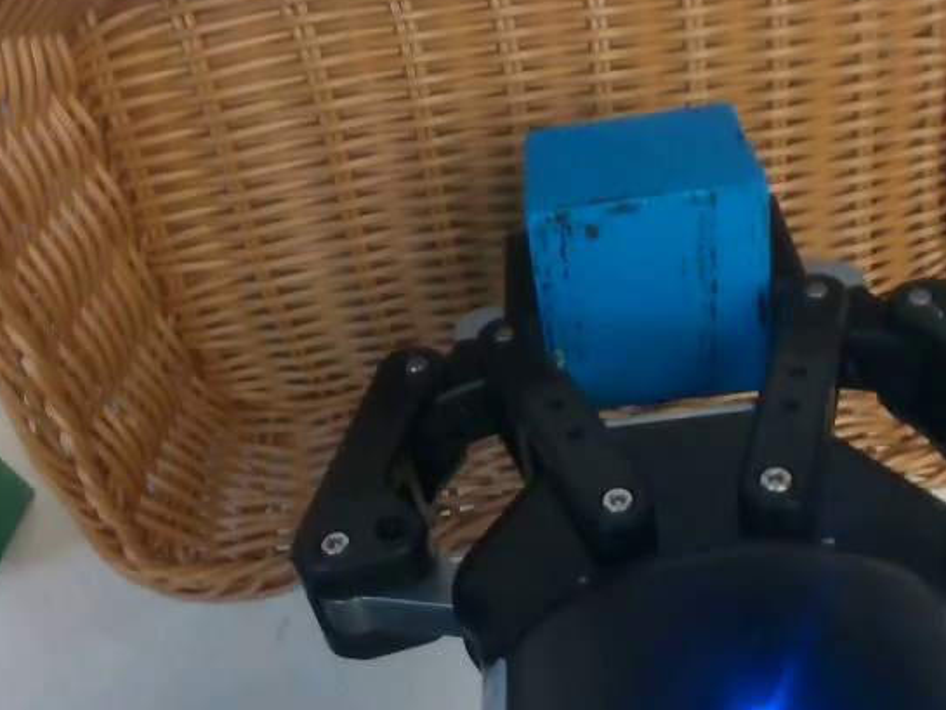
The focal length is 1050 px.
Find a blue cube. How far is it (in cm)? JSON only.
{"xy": [648, 207], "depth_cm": 18.5}
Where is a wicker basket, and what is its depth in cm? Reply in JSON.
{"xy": [240, 186], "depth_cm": 30.0}
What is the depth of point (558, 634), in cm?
12.3
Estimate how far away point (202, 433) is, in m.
0.327
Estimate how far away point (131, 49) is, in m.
0.281
